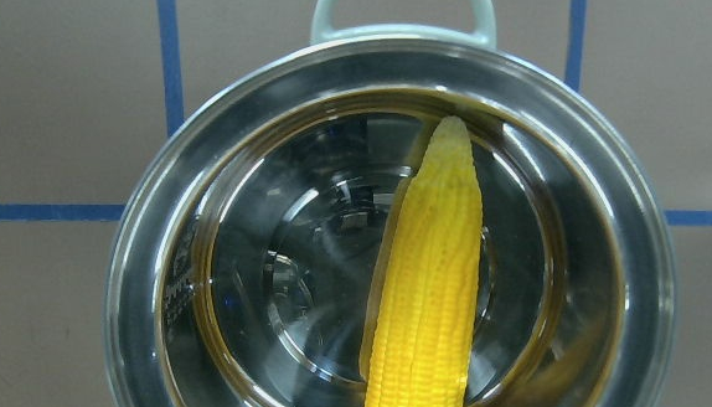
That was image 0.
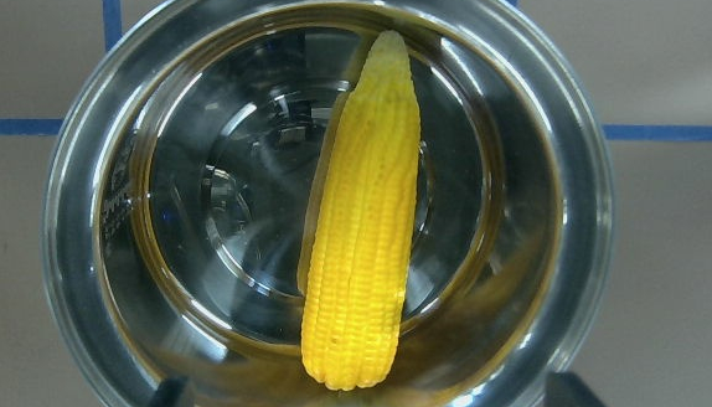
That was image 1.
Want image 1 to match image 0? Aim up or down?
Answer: Up
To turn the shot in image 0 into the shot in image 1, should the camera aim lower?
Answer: Yes
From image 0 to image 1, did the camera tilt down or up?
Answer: Down
